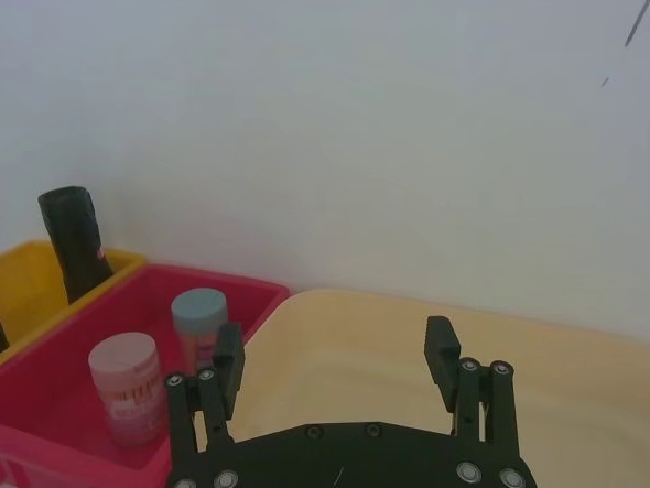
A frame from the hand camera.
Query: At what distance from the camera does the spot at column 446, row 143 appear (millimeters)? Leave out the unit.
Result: 355
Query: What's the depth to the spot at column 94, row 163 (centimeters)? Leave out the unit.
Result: 48.6
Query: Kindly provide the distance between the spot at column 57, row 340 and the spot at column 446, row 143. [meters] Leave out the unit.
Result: 0.377
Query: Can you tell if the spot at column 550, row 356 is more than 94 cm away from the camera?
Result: no
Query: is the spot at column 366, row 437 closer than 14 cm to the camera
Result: yes
